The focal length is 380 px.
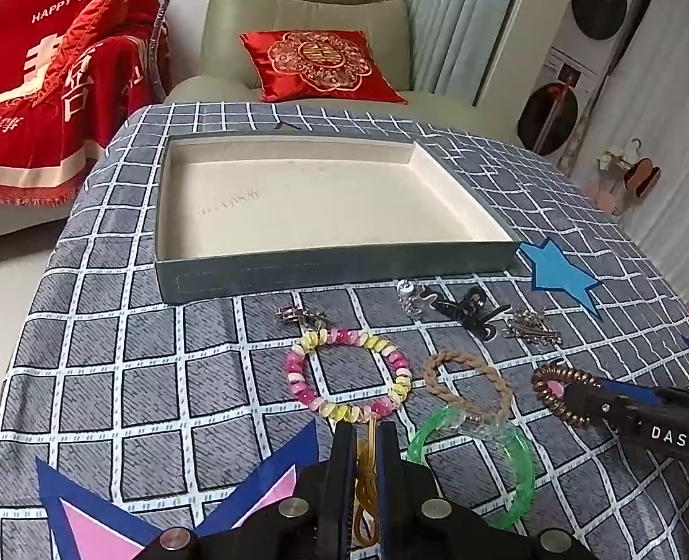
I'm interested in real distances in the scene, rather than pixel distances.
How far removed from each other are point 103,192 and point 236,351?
23.0 cm

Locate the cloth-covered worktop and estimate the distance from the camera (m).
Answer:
(116, 383), 0.182 m

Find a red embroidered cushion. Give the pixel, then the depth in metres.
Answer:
(320,64), 0.973 metres

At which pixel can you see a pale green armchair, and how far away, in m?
(301, 10), 1.103 m

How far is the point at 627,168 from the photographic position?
69.45 inches

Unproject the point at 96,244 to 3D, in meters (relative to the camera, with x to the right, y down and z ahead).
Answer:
(-0.195, -0.035, 0.256)

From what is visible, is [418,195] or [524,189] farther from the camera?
[524,189]

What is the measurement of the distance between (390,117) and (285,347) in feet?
1.685

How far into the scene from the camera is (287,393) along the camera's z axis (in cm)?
19.8

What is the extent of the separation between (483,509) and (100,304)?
0.267 meters

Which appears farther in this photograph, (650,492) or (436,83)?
(436,83)

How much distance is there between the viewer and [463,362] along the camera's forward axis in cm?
23.8

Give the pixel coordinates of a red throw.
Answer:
[10, 91]

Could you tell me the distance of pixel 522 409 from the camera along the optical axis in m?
0.218

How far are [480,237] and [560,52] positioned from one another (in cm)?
193.6

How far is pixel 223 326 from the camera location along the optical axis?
0.727 feet

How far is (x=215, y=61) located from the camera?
1058 mm

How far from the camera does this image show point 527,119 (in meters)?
1.726

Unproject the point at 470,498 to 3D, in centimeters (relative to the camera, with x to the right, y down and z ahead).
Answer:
(6.5, 11.2, 16.7)

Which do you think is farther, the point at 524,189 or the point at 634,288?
the point at 524,189

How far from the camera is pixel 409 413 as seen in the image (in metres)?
0.204
